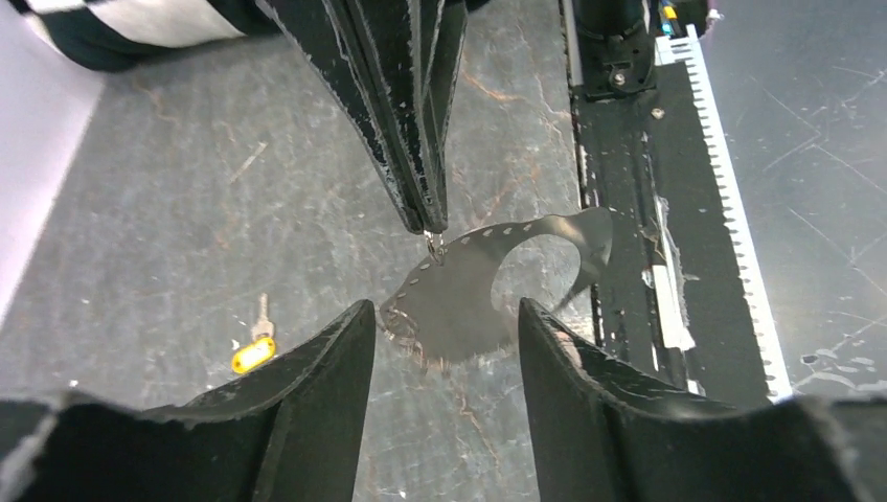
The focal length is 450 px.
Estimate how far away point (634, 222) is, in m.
0.402
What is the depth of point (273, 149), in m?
0.555
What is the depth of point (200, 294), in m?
0.494
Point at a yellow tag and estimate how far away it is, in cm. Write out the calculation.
Pixel: (256, 352)
Edge pixels: (231, 367), (274, 343)
Apparent size = sqrt((274 - 231)**2 + (367 - 343)**2) = 49 px
Physical size ~ 5.1 cm
Depth = focal length * physical size / apparent size = 450 * 5.1 / 49 = 46.8 cm
